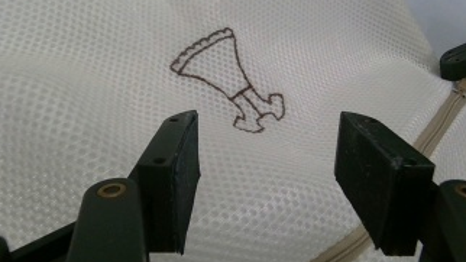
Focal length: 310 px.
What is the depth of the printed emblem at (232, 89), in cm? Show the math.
Physical span: about 7.4 cm
Edges: (196, 42), (263, 129)
Span in the image = sqrt((263 - 196)^2 + (129 - 42)^2) = 110 px
Distance from the camera = focal length * physical span / span in the image = 310 * 7.4 / 110 = 20.9 cm
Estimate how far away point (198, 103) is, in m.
0.196
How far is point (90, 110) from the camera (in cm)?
16.2
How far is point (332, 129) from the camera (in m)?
0.220
